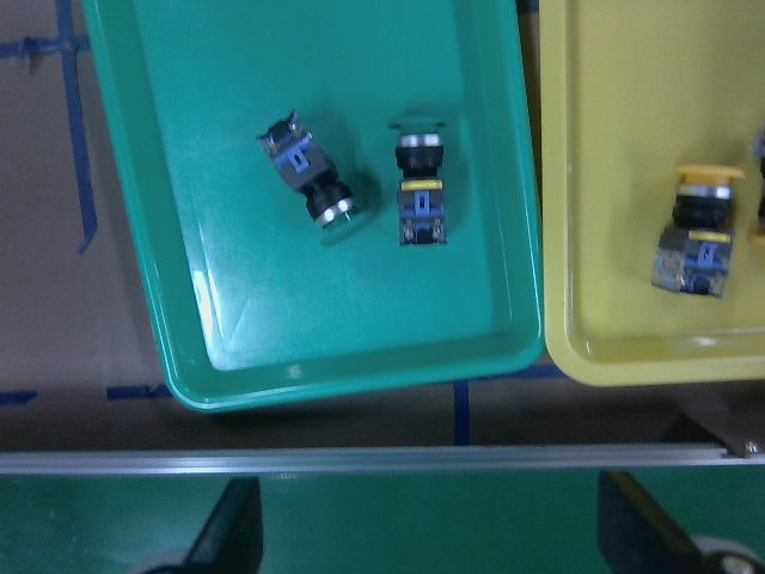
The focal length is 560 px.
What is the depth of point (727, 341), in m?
0.36
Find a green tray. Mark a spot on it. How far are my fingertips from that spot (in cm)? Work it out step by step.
Where the fingertips would meet: pixel (425, 487), depth ≈ 16.0 cm
Green tray: pixel (271, 313), depth ≈ 37.7 cm
Forward = object depth - fingertip depth = 37.7 - 16.0 = 21.7 cm
Right of the fingertips ≈ -8.8 cm
Down from the fingertips ≈ -3.9 cm
Total distance = sqrt(forward^2 + right^2 + down^2) = sqrt(21.7^2 + (-8.8)^2 + (-3.9)^2) = 23.7 cm
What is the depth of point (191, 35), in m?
0.35
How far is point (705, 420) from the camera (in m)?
0.37
